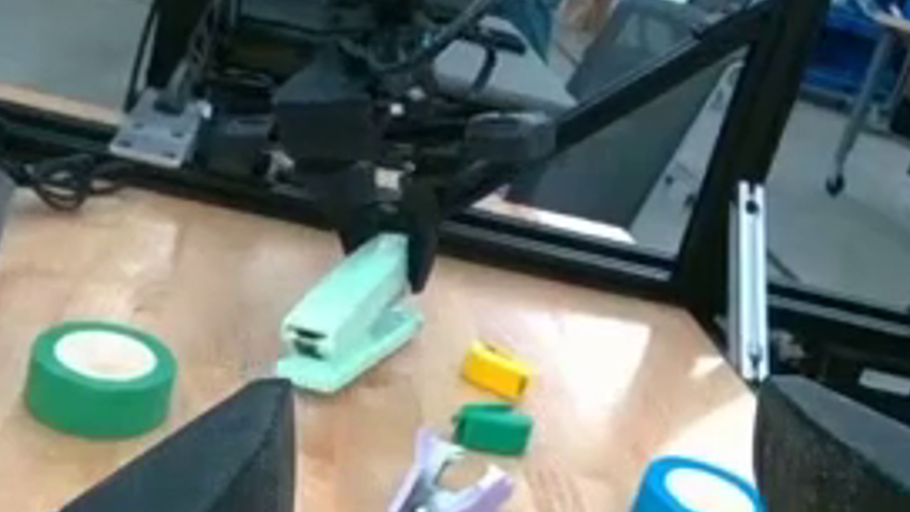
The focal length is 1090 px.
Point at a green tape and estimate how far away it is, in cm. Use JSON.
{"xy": [102, 366], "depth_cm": 46.4}
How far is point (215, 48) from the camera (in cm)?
73.4
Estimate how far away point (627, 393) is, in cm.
64.6
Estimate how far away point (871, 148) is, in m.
5.292
